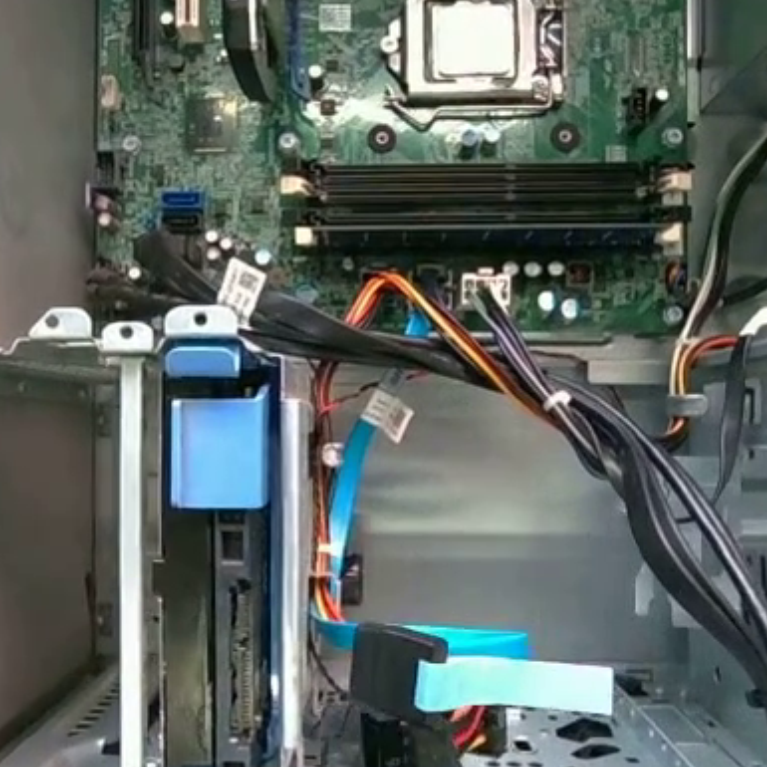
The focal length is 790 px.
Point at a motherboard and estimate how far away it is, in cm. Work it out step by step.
Pixel: (453, 114)
Edges: (98, 140), (688, 140)
Apparent span = 688 - 98 = 590 px
True span ≈ 24.5 cm
Distance from the camera = focal length * true span / apparent span = 790 * 24.5 / 590 = 32.8 cm
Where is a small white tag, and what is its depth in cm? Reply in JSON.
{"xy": [387, 409], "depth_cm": 29.4}
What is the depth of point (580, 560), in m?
0.341
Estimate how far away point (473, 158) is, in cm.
32.5
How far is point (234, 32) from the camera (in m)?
0.263
